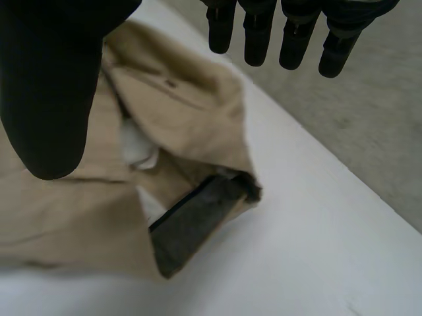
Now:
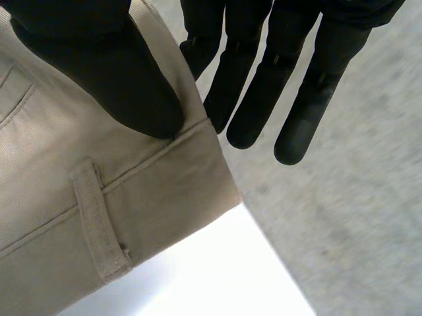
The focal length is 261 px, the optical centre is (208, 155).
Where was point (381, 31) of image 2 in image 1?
out of view
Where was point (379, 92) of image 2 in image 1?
out of view
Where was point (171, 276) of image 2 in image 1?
[281, 201]
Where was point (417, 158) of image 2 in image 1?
out of view
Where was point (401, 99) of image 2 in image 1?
out of view
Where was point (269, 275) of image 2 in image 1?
[371, 206]
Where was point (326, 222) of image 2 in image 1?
out of view
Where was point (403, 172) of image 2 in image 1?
out of view
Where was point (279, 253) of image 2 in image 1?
[374, 187]
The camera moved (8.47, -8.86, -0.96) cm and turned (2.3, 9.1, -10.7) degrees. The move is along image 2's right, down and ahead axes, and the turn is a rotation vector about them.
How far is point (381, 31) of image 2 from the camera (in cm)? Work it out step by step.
Same point in image 1: out of view, so can't triangulate
Depth by eye ~ 52.5 cm
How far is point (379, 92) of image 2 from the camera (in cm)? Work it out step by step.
Same point in image 1: out of view, so can't triangulate
Depth by eye ~ 53.2 cm
